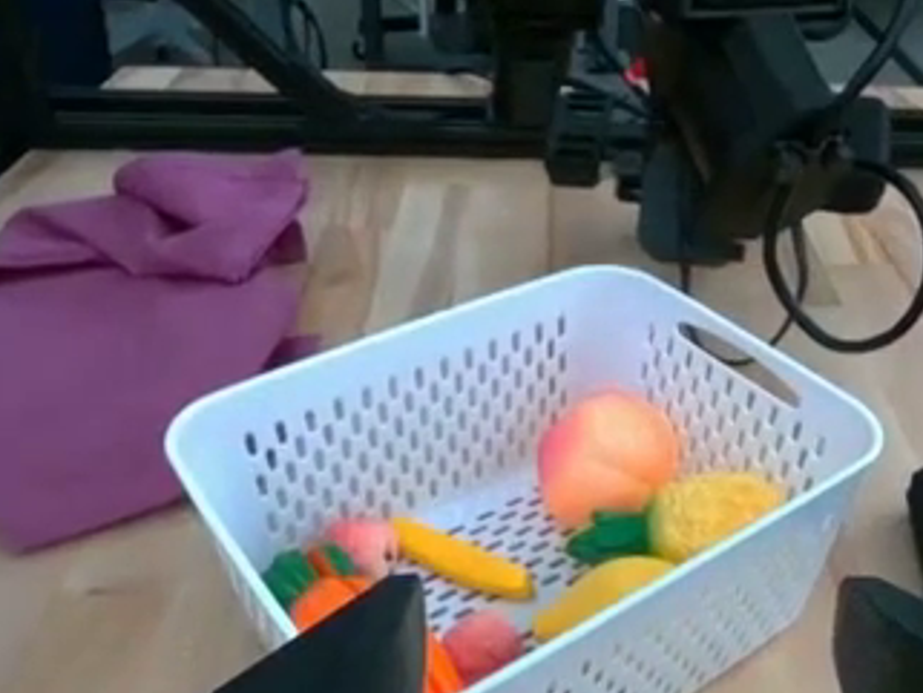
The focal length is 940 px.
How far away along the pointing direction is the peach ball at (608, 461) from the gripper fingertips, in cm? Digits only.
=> 23.2
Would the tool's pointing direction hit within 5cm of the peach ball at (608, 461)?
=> No
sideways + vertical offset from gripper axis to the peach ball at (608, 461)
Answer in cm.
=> right by 0.3 / down by 6.8
